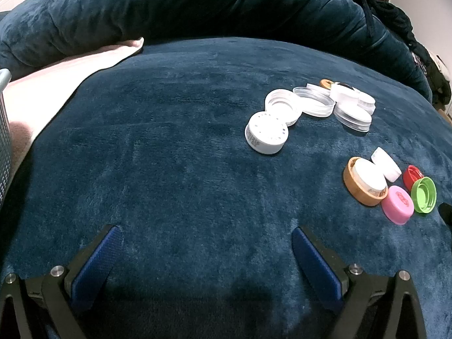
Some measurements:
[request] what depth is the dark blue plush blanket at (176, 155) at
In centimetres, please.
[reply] I'd estimate 11.6 cm.
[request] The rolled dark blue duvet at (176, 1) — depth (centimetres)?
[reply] Roughly 31.3 cm from the viewpoint.
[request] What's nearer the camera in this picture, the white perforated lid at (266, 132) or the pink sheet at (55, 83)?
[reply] The white perforated lid, by the look of it.
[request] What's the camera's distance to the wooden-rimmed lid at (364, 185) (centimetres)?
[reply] Maybe 9.3 cm.
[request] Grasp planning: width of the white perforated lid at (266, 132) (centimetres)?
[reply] Around 2.4 cm, I'd say.
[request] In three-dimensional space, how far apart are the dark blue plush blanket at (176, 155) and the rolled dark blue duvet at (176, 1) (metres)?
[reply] About 0.404 m, straight-line.
